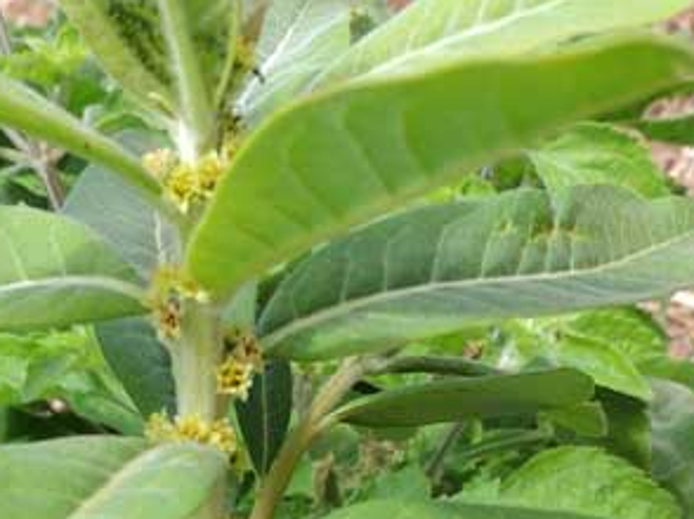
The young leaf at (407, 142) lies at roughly 36 cm from the camera.
